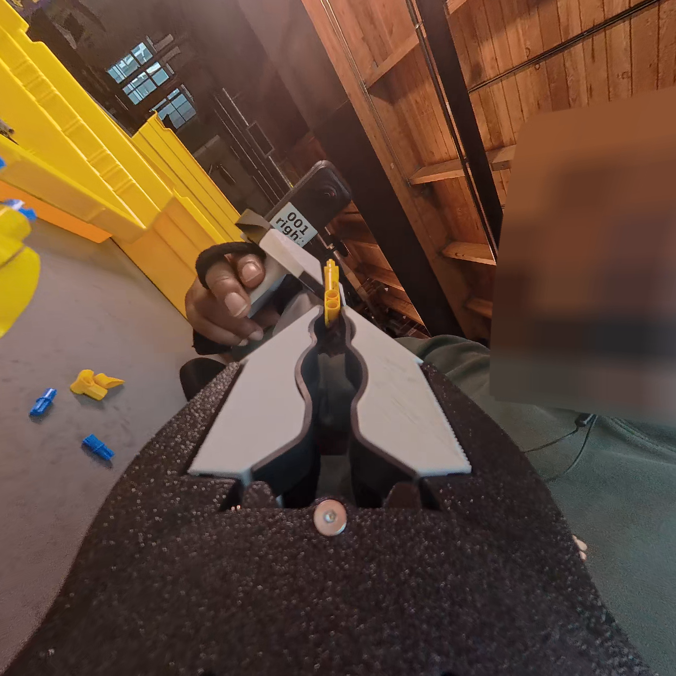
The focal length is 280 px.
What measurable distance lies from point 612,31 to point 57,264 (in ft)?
10.16

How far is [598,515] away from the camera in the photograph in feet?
0.60

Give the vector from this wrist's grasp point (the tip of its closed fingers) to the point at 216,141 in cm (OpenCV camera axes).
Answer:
(-190.9, -307.5, 431.2)

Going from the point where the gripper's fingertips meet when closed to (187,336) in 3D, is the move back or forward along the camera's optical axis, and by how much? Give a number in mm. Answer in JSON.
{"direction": "forward", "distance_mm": 202}

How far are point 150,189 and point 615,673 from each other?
46.0 centimetres

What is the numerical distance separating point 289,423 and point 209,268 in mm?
157

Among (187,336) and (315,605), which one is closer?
(315,605)

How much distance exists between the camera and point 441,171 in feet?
11.15

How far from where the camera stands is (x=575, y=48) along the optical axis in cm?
195.7

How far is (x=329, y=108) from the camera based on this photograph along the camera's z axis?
11.010 ft

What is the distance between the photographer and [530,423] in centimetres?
24.7

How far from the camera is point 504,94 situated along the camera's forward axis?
250.9 centimetres

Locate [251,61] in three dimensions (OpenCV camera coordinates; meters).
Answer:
(-1.137, -3.643, 3.731)

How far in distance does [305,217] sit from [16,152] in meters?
0.21

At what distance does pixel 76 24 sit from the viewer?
274.0cm

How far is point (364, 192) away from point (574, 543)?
4386 millimetres

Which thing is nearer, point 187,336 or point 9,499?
point 9,499

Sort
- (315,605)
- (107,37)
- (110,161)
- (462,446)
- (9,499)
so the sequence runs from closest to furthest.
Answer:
1. (315,605)
2. (462,446)
3. (9,499)
4. (110,161)
5. (107,37)

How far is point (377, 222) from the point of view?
13.569 feet

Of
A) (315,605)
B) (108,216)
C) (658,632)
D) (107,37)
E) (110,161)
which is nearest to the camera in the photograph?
(315,605)

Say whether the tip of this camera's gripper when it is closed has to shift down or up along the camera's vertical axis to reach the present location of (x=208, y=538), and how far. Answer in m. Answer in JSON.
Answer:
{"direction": "down", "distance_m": 0.049}

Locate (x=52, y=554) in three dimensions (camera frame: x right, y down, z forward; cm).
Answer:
(-10.6, 8.1, 10.6)

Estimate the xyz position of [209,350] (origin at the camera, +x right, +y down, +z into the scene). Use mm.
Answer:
(-113, 11, 251)

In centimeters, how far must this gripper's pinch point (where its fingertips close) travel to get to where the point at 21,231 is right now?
11.5

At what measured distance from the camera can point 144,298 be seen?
0.33 m

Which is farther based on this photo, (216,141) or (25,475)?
(216,141)

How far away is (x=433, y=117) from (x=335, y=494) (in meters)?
4.12
